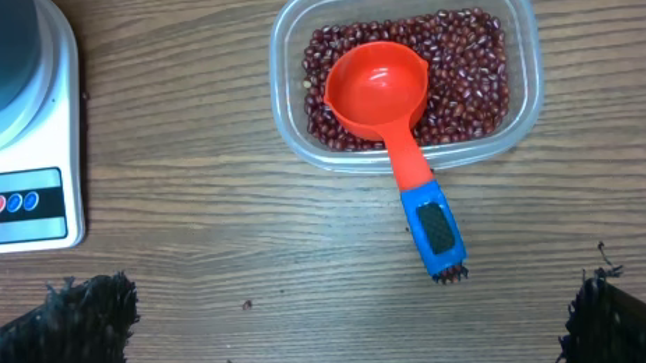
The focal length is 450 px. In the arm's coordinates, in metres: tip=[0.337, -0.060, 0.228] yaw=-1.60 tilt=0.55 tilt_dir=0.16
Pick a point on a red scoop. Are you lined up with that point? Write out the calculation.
Red scoop: at (381, 95)
Going straight down, the gripper lands at: (395, 220)
Offset right in the picture ≈ -0.007 m
Offset up in the picture ≈ 0.084 m
Picture right, in the arm's axes = (cos(yaw), sin(yaw)) = (cos(-1.60), sin(-1.60)) = (-0.029, -1.000)
Picture up, in the arm's axes = (-sin(yaw), cos(yaw)) = (1.000, -0.029)
Move = offset right × picture right + offset up × picture up = -0.007 × (-0.029, -1.000) + 0.084 × (1.000, -0.029) = (0.084, 0.005) m
Goal = tip + move = (0.337, -0.060) + (0.084, 0.005) = (0.421, -0.055) m
Distance to move = √(0.084² + 0.005²) = 0.084 m
Lined up (within 0.02 m)? 0.084 ≥ 0.02, so no
